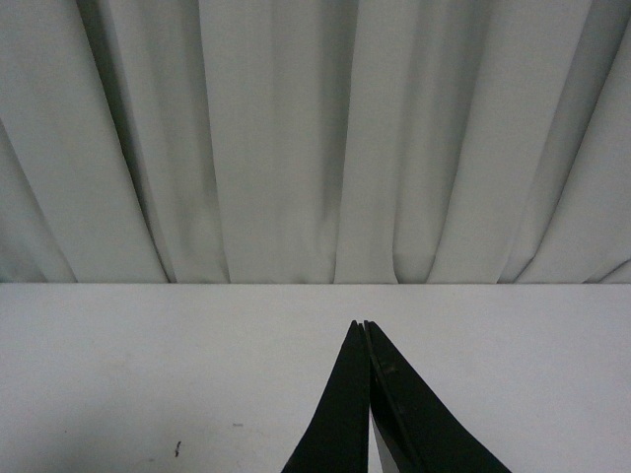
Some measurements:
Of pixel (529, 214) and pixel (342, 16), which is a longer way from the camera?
pixel (529, 214)
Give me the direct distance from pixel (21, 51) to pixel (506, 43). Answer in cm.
44.8
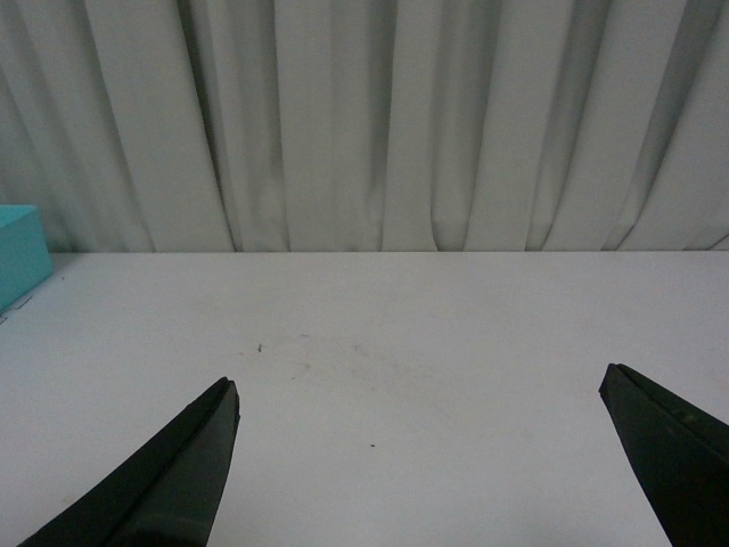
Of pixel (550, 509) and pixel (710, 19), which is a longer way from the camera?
pixel (710, 19)
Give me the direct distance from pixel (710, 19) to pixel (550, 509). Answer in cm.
54.9
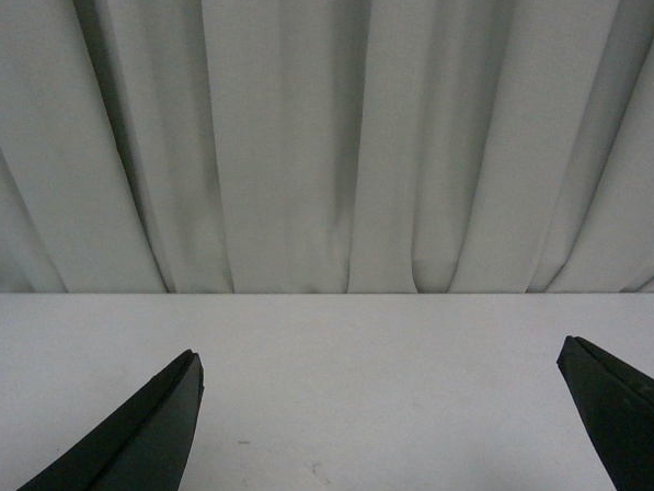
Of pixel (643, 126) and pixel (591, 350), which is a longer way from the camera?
pixel (643, 126)
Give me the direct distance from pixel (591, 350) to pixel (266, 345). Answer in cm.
41.6
